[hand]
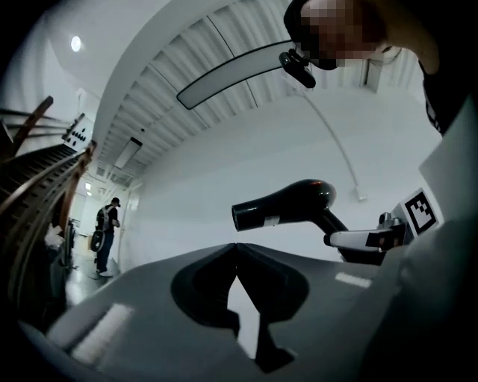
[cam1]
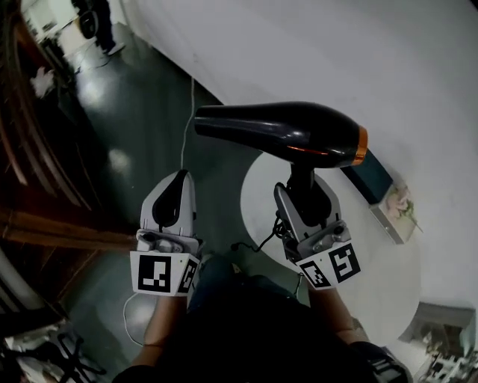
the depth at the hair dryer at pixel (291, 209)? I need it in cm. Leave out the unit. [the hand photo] 17.2
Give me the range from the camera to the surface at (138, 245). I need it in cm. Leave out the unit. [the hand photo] 127.6
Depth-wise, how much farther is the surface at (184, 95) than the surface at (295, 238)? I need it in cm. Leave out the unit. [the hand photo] 11.0
